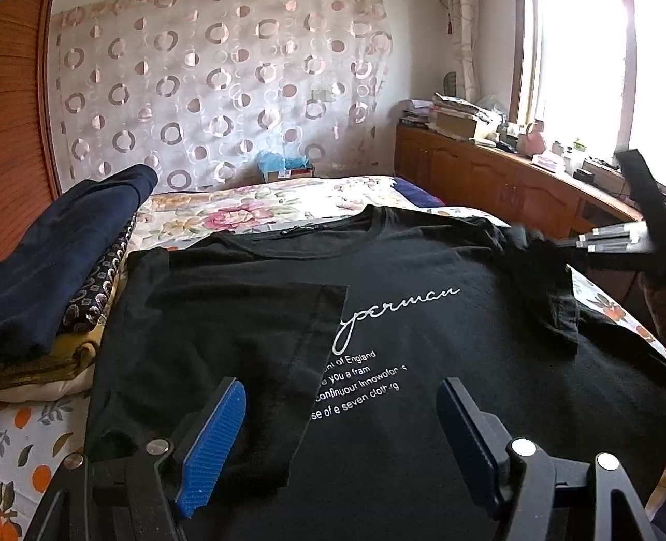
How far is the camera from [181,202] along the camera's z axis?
1.221 metres

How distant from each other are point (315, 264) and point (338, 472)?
207 millimetres

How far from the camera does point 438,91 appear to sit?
6.802ft

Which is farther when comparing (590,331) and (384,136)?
(384,136)

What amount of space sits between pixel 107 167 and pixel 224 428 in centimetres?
210.7

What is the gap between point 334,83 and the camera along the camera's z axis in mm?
1828

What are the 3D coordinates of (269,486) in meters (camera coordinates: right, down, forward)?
(-0.032, 0.104, 0.128)

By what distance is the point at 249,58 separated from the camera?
5.191 feet

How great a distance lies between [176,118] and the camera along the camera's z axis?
1.605 metres

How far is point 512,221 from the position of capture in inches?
55.38

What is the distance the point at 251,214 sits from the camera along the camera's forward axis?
3.734ft

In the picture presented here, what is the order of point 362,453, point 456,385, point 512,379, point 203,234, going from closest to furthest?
point 456,385
point 362,453
point 512,379
point 203,234

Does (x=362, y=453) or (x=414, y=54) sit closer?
(x=362, y=453)

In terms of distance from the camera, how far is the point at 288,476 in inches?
5.23

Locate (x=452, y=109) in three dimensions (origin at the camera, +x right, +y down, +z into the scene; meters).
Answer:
(0.678, -0.950, 1.605)

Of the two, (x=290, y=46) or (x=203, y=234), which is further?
(x=290, y=46)

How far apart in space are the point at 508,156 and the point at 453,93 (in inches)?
35.62

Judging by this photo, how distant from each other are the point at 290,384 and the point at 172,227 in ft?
3.418

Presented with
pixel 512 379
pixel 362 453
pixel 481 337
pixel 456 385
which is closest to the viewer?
pixel 456 385

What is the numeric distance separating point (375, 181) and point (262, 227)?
669mm

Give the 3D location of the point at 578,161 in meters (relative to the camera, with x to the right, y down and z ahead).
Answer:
(1.232, -0.601, 1.219)

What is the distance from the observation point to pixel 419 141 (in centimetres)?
193.1

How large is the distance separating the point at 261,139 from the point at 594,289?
1.943m
